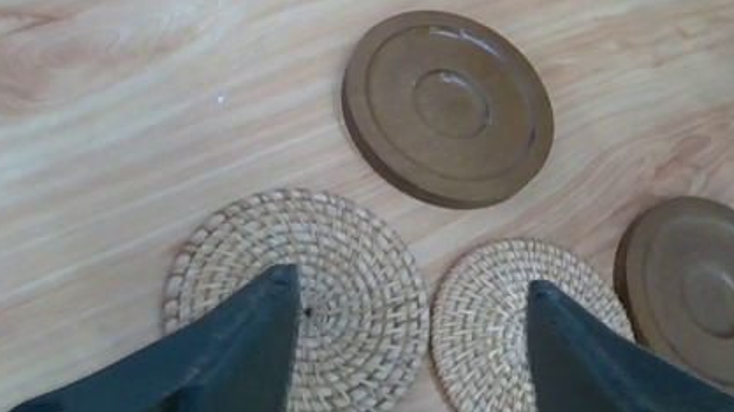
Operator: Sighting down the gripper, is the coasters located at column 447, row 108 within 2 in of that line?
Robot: no
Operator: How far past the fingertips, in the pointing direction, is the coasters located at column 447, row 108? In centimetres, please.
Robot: 17.4 cm
